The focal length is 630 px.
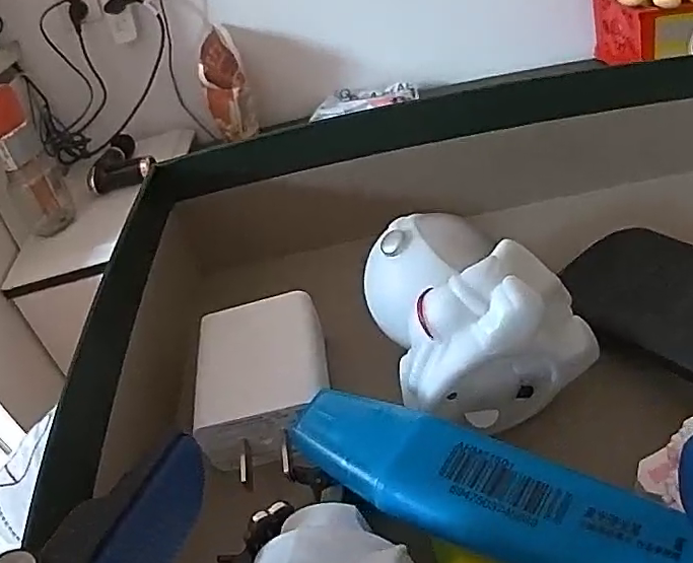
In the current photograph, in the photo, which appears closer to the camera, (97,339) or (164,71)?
(97,339)

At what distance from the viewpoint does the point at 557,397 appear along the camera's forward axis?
17.0 cm

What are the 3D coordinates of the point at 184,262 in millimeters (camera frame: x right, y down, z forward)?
(-63, -7, 237)

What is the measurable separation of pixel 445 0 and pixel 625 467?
1.06 m

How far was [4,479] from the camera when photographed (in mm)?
206

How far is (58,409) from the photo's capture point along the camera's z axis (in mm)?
144

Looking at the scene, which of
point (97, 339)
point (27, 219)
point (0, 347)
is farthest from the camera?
point (27, 219)

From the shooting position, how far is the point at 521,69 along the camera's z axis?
3.709 feet

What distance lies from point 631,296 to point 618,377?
0.02 metres

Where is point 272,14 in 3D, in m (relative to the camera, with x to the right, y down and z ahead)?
(-0.144, -0.476, 1.052)

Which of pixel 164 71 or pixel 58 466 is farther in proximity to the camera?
pixel 164 71

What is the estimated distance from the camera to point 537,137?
231 millimetres

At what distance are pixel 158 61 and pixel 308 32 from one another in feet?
0.91

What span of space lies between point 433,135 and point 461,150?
0.50 inches

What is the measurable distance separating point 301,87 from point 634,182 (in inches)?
38.44

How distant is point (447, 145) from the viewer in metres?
0.23

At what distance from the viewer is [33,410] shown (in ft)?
3.07

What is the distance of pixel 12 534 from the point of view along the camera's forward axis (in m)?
0.18

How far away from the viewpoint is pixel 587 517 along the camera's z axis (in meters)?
0.11

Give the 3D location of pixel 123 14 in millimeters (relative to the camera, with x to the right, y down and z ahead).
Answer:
(-416, -469, 1005)

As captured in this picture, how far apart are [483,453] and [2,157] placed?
3.188 feet

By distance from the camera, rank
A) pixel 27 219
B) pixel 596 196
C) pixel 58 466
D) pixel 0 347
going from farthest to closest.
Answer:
pixel 27 219 → pixel 0 347 → pixel 596 196 → pixel 58 466

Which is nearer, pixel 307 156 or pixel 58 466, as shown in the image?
pixel 58 466
